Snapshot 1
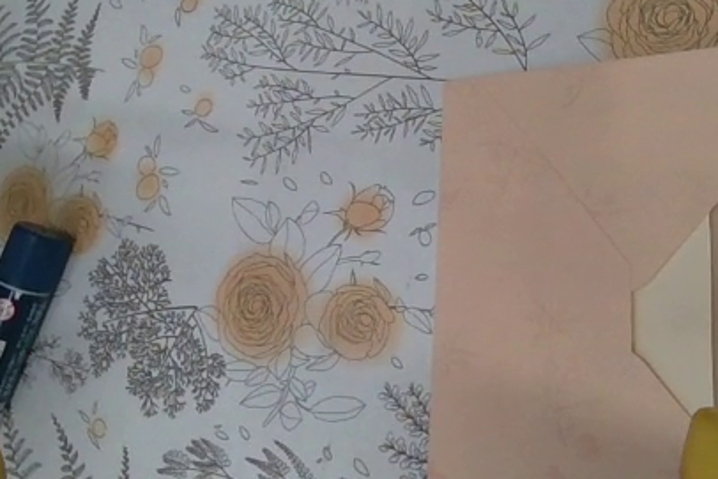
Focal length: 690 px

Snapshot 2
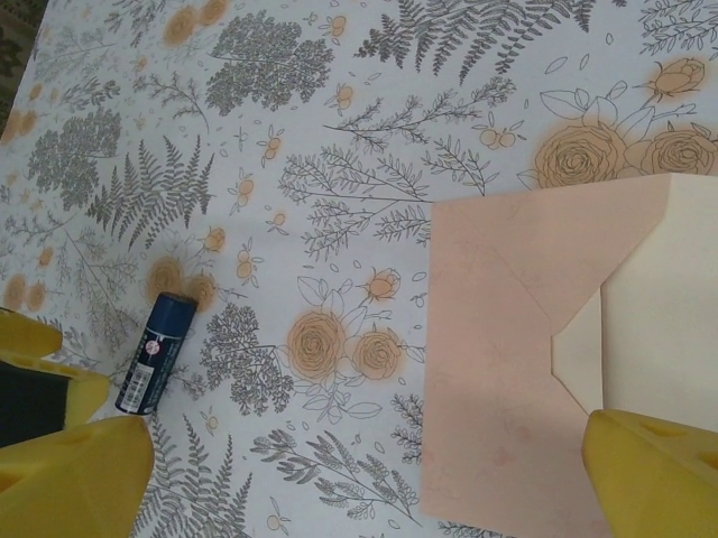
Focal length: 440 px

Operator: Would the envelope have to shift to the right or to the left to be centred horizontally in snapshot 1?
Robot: left
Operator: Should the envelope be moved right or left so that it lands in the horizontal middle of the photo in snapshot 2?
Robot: left
